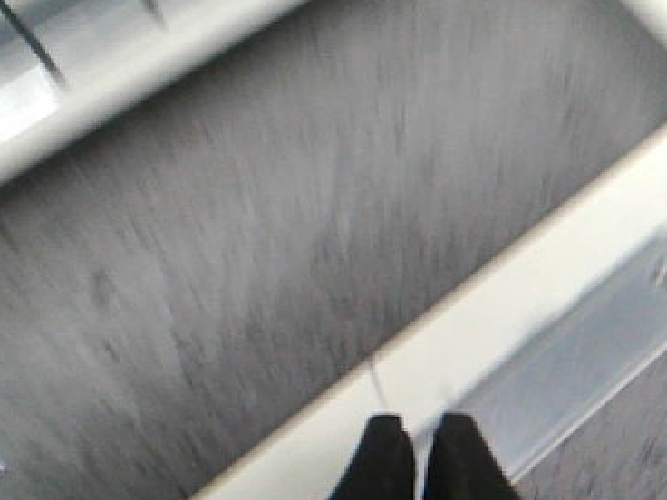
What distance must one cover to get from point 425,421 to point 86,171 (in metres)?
0.116

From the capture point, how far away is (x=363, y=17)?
263 millimetres

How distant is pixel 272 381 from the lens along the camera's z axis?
0.225 metres

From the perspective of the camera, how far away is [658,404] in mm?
222

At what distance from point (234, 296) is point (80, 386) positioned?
4.2cm

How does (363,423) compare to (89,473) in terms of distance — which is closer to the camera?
(363,423)

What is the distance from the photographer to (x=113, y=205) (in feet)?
0.792

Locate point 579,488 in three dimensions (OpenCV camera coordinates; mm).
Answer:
(60, 58, 215)

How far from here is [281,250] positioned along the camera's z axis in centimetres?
23.7

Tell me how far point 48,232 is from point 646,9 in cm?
18.3

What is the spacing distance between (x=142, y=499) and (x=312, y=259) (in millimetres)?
70

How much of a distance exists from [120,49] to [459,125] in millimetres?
93

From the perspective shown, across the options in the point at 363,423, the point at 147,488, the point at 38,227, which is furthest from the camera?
the point at 38,227

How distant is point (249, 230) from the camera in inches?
9.41

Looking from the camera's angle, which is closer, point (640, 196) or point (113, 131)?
point (640, 196)

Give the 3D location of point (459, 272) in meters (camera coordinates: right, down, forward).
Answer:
(0.033, 0.006, 0.235)

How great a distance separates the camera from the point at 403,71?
0.257 metres

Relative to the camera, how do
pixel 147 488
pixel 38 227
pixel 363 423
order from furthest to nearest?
pixel 38 227 → pixel 147 488 → pixel 363 423

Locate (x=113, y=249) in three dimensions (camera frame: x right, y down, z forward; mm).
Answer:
(-56, 0, 237)

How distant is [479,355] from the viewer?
19.4cm

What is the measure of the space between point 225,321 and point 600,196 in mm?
98

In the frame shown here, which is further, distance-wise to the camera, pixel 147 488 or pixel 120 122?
pixel 120 122

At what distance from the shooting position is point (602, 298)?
0.649ft
